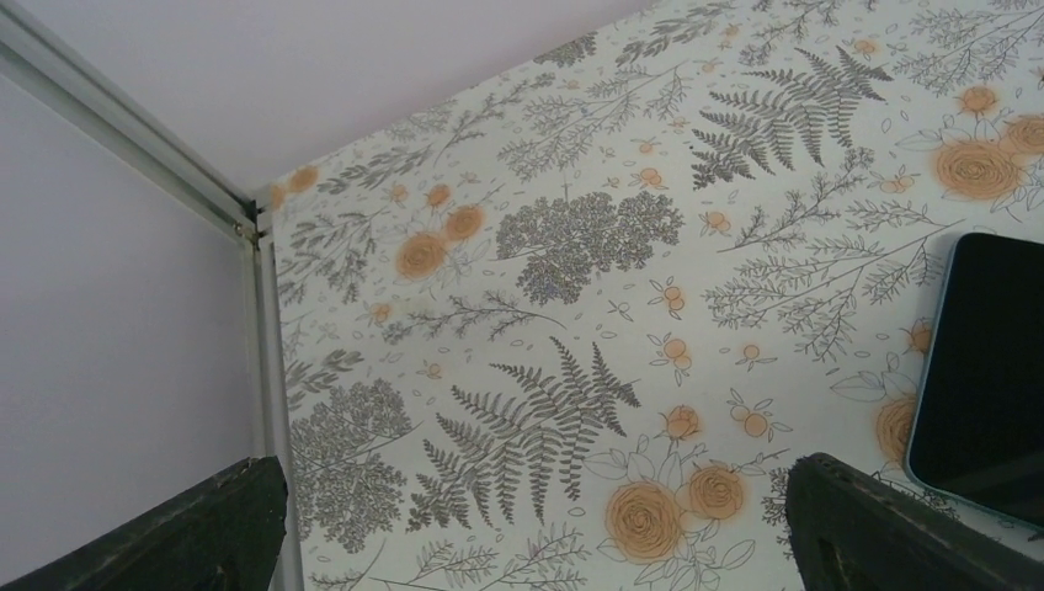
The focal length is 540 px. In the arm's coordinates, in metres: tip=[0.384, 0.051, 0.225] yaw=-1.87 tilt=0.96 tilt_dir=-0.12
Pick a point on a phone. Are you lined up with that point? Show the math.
Phone: at (976, 436)
Where the gripper would land if lowered straight down: (640, 551)
Gap right in the picture ≈ 0.165 m
Gap up in the picture ≈ 0.046 m
Picture right, in the arm's axes = (cos(yaw), sin(yaw)) = (cos(-1.87), sin(-1.87)) = (-0.295, -0.956)
Picture up, in the arm's axes = (-sin(yaw), cos(yaw)) = (0.956, -0.295)
Move = gap right * picture right + gap up * picture up = 0.165 * (-0.295, -0.956) + 0.046 * (0.956, -0.295) = (-0.005, -0.171) m
Goal = tip + move = (0.384, 0.051) + (-0.005, -0.171) = (0.379, -0.120) m
Distance to move = sqrt((-0.005)^2 + (-0.171)^2) = 0.171 m
Lined up (within 0.02 m)? 0.171 >= 0.02, so no
